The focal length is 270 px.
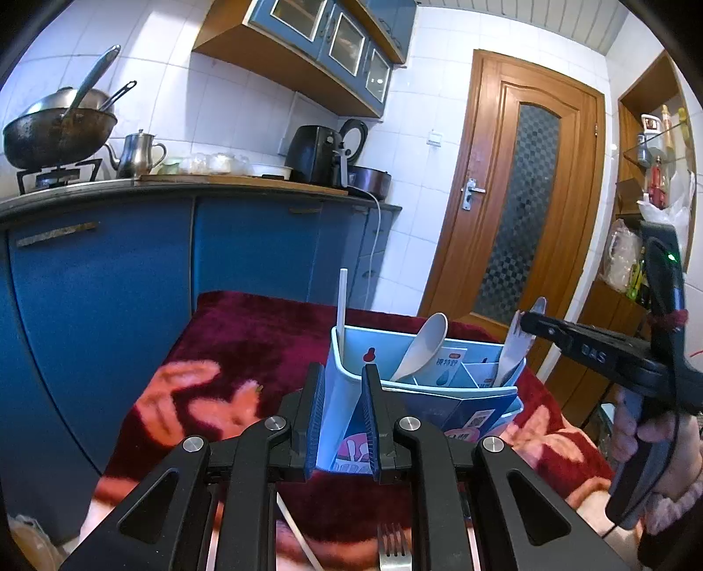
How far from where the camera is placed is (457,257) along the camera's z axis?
4.548ft

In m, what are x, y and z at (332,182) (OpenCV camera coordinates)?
(-0.058, -0.519, 1.117)

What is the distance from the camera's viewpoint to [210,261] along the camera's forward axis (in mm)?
532

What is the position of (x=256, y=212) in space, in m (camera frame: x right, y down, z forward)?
(-0.212, -0.211, 0.599)

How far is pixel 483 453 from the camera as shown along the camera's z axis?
61mm

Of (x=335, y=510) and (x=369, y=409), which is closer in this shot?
(x=369, y=409)

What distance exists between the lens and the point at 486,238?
129.0 centimetres

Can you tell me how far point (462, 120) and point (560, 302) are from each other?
115.6 centimetres

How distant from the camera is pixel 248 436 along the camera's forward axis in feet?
0.227

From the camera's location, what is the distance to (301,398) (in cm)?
9.3

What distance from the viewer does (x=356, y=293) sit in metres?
1.394

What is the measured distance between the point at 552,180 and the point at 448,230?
0.691 metres

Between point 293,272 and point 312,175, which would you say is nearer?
point 293,272

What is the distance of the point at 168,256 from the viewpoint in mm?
430

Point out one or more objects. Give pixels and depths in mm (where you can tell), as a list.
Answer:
- white chopstick [342, 303]: 191 mm
- light blue utensil caddy [447, 391]: 157 mm
- metal utensil [514, 347]: 225 mm
- dark red floral cloth [246, 347]: 333 mm
- white spoon [422, 347]: 201 mm
- fork [393, 549]

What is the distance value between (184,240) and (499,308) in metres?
1.506

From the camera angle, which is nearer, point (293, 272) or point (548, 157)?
point (293, 272)

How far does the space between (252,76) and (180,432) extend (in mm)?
1289
